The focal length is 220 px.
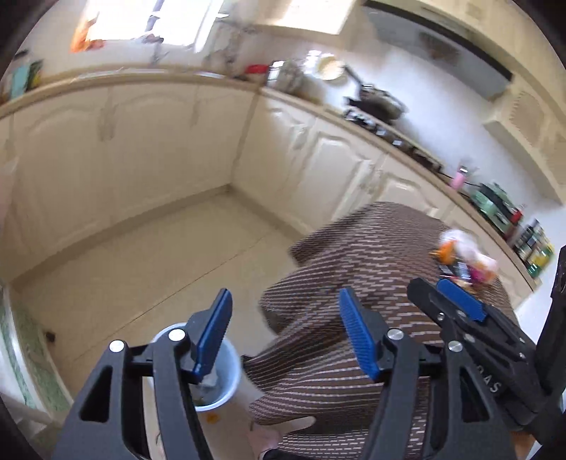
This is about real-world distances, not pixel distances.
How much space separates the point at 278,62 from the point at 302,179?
940 mm

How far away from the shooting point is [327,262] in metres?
0.351

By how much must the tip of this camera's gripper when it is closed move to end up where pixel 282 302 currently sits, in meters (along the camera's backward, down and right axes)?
(-0.323, 0.105, -0.004)

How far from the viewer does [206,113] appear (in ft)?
3.023

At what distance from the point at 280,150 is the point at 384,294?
112.0 cm

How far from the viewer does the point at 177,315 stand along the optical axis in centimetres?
76.2

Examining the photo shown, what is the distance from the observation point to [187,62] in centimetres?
101.7

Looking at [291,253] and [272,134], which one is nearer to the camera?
[291,253]

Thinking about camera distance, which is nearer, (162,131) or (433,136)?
(162,131)

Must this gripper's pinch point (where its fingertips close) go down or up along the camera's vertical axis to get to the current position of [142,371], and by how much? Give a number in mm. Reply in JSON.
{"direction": "down", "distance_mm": 19}

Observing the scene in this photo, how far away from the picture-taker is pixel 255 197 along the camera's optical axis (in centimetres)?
142.2

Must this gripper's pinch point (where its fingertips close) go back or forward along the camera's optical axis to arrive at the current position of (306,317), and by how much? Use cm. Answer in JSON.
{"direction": "forward", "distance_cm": 19.2}

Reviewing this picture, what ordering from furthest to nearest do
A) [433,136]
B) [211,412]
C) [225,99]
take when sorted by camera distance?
[433,136], [225,99], [211,412]

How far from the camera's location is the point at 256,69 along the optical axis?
1.363 m

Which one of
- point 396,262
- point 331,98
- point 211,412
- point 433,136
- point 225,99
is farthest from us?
point 331,98

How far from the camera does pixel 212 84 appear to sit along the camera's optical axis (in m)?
0.820

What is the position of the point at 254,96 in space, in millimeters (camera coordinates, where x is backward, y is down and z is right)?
(-1098, -838, -181)

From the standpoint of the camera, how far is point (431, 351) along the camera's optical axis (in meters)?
0.066

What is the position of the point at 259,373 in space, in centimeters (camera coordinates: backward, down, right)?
(-46.9, 34.4, -6.5)

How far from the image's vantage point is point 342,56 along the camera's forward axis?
1.186 meters

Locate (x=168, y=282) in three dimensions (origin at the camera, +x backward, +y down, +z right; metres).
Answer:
(-0.848, 0.202, -0.513)

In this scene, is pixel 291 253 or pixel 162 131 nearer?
pixel 291 253

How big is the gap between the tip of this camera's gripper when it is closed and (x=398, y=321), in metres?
0.144

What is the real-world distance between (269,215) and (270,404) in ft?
3.881

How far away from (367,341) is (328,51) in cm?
187.7

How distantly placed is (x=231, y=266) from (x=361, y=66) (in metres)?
1.615

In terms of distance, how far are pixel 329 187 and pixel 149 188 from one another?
3.052ft
